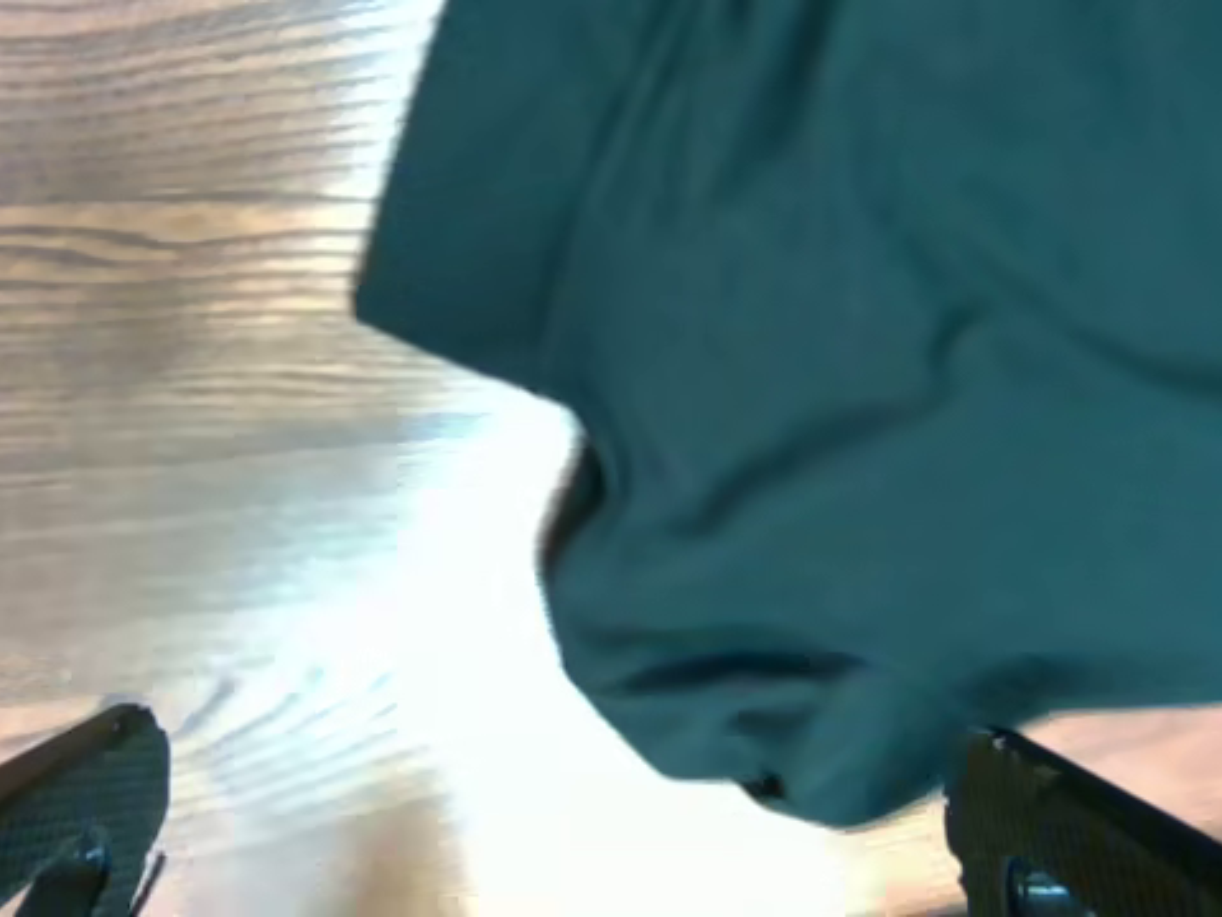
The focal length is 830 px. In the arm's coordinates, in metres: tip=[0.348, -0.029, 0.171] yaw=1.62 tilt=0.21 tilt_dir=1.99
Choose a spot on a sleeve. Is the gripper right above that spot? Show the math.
Sleeve: at (894, 383)
Spot straight below the gripper: (447, 355)
Offset right in the image: about 0.158 m
Offset up in the image: about -0.016 m
Image right, in the arm's axes = (cos(yaw), sin(yaw)) = (cos(1.62), sin(1.62)) = (-0.049, 0.999)
Image up, in the arm's axes = (-sin(yaw), cos(yaw)) = (-0.999, -0.049)
Move = offset right * image right + offset up * image up = 0.158 * (-0.049, 0.999) + (-0.016) * (-0.999, -0.049) = (0.008, 0.159) m
Target = tip + move = (0.348, -0.029) + (0.008, 0.159) = (0.356, 0.130) m
Length of the move = sqrt(0.008^2 + 0.159^2) = 0.159 m
Lined up (within 0.02 m)? 0.159 >= 0.02, so no
